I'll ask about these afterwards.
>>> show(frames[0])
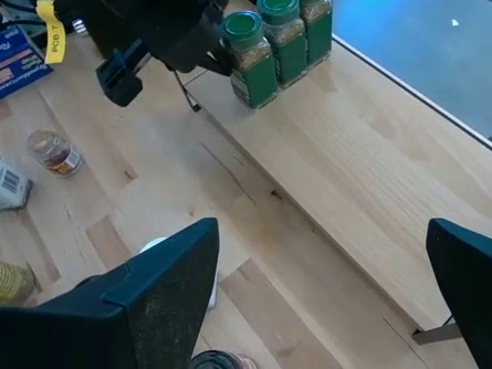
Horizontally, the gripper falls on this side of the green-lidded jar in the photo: right
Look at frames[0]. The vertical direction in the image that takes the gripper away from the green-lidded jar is down.
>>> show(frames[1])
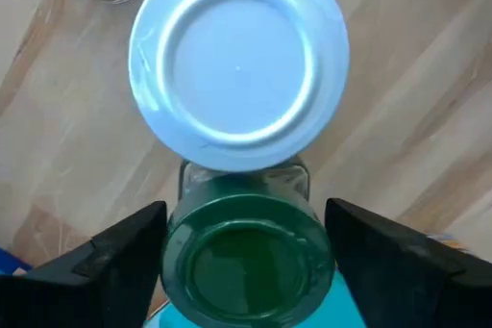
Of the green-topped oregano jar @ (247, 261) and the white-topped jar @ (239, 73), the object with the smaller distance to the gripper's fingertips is the green-topped oregano jar.
